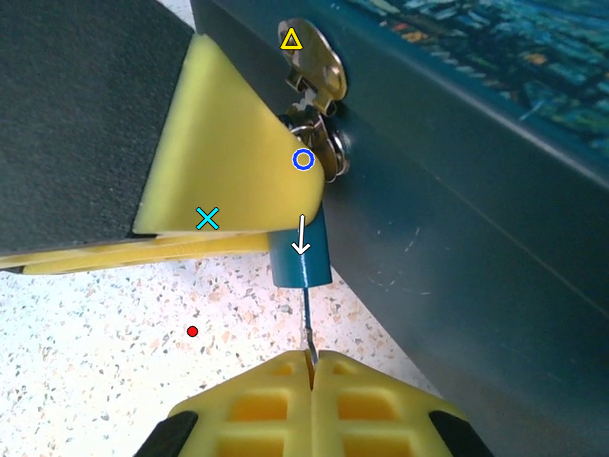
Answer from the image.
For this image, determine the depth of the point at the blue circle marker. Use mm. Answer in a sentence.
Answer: It's 76 millimeters away.
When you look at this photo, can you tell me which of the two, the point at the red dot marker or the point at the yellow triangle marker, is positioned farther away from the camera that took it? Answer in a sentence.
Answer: That's the point at the red dot marker.
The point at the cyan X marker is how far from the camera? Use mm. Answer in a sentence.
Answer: It's 61 millimeters away.
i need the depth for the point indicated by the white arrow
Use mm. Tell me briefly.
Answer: Close to 83 millimeters.
